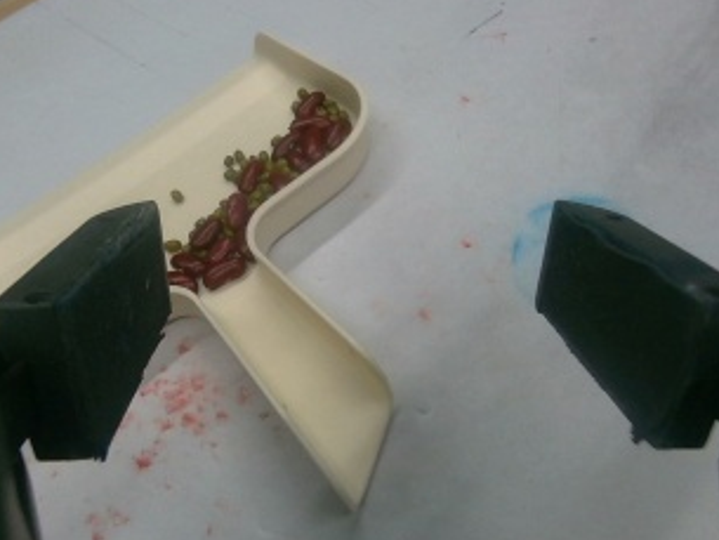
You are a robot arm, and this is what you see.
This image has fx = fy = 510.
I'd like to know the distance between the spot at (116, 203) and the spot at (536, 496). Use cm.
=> 18.8 centimeters or so.
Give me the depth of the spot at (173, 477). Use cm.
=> 14.2 centimeters, roughly.
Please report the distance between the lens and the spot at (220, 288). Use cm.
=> 17.7 centimeters or so.
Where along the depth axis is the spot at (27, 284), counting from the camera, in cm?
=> It's 7.2 centimeters away.
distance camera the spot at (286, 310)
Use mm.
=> That's 168 millimeters.
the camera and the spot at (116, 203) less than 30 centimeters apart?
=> yes
